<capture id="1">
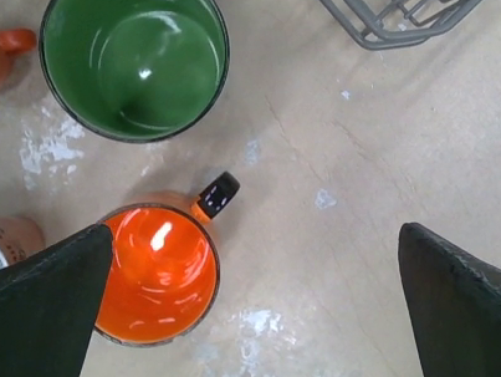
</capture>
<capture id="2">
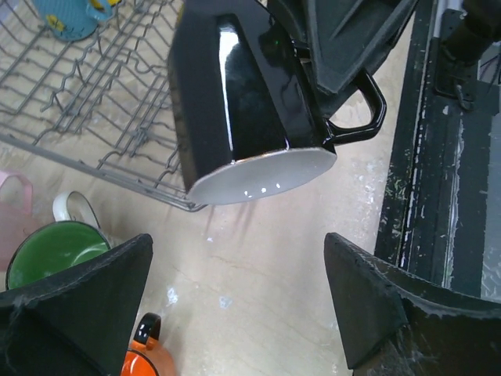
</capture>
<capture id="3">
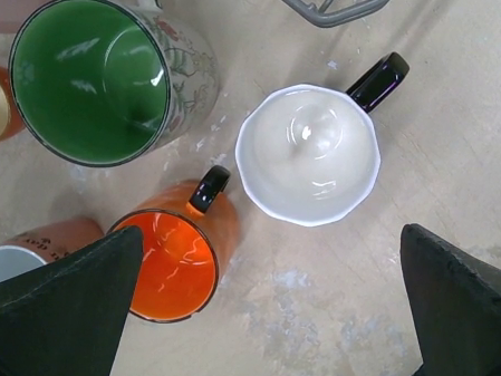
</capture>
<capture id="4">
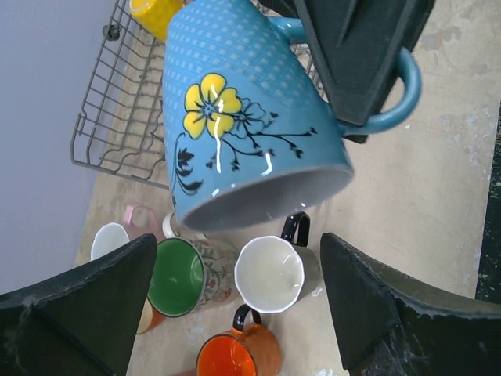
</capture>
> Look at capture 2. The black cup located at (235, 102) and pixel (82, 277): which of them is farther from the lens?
the black cup located at (235, 102)
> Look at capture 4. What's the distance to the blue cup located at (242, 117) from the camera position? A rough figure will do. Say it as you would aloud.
eleven centimetres
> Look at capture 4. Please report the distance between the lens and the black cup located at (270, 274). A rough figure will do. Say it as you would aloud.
forty-one centimetres
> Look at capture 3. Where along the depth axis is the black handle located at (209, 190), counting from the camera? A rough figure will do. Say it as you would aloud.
thirty-one centimetres
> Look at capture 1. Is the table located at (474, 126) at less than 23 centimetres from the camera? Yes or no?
no
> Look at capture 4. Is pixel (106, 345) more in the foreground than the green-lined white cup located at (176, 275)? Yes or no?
yes
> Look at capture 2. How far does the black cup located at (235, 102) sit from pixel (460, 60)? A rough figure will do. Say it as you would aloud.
fifty-seven centimetres
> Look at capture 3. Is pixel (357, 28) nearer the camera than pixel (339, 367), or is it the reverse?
pixel (357, 28)
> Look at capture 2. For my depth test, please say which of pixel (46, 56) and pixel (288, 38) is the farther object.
pixel (46, 56)
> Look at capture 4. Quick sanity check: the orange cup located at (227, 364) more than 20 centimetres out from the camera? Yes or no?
yes
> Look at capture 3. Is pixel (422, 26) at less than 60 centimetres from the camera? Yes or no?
yes
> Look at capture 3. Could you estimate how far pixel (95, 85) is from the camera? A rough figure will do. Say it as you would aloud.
thirty-six centimetres
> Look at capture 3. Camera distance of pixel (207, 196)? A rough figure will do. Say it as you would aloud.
thirty-one centimetres
